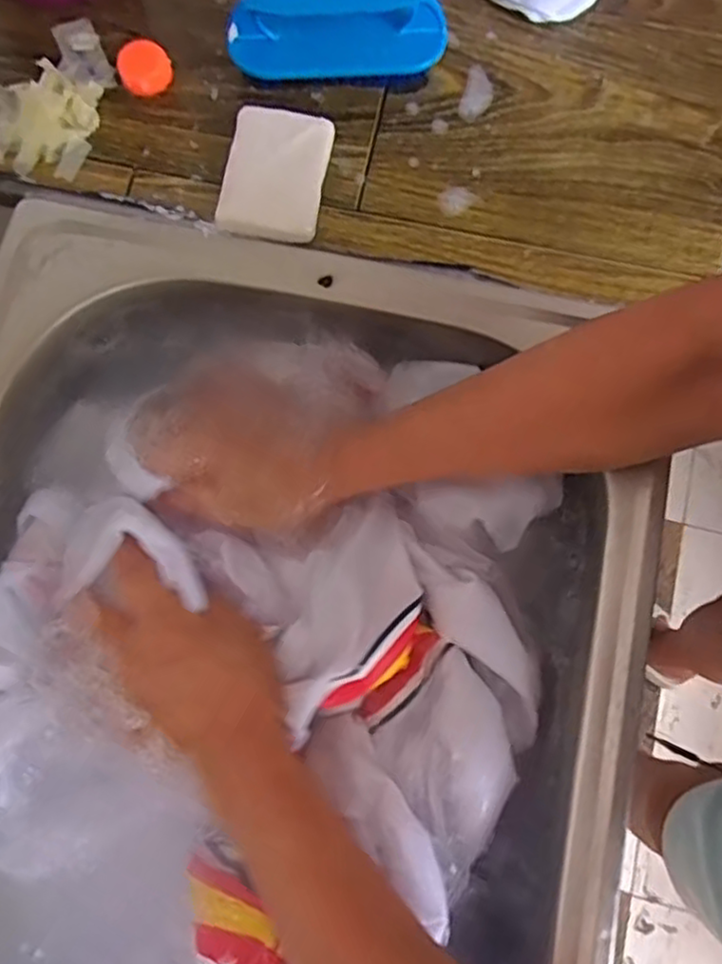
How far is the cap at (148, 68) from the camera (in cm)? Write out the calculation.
Edge pixels: (144, 38), (144, 97)
True size ≈ 3.7 cm
Size in the image = 97 − 38 = 59 px
Focal length ≈ 690 px
Distance = focal length × true size ÷ size in the image = 690 × 3.7 ÷ 59 = 43.3 cm
